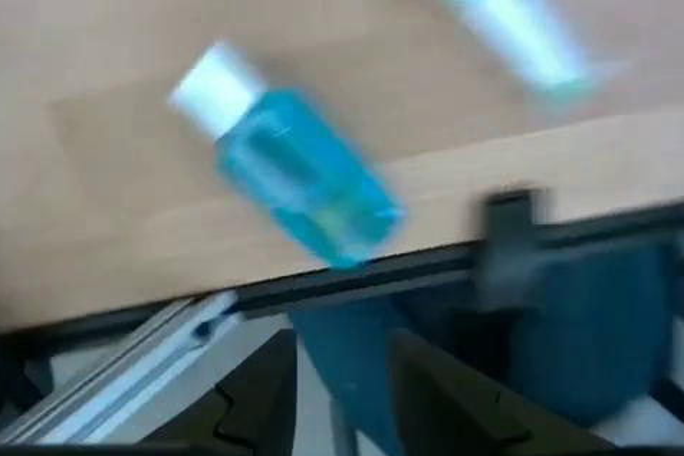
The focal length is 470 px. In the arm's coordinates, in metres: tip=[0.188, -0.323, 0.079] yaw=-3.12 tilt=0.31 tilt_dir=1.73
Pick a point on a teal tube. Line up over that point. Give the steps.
Teal tube: at (293, 164)
Where the gripper would land: (317, 197)
Error right in the picture ≈ -0.008 m
Error up in the picture ≈ 0.012 m
Picture right, in the arm's axes = (cos(yaw), sin(yaw)) = (cos(-3.12), sin(-3.12)) = (-1.000, -0.022)
Picture up, in the arm's axes = (-sin(yaw), cos(yaw)) = (0.022, -1.000)
Move = error right × picture right + error up × picture up = -0.008 × (-1.000, -0.022) + 0.012 × (0.022, -1.000) = (0.008, -0.012) m
New position = tip + move = (0.188, -0.323) + (0.008, -0.012) = (0.196, -0.335) m
Distance to move = √(0.008² + (-0.012)²) = 0.014 m
Lined up to begin with (within 0.02 m)? 0.014 < 0.02, so yes
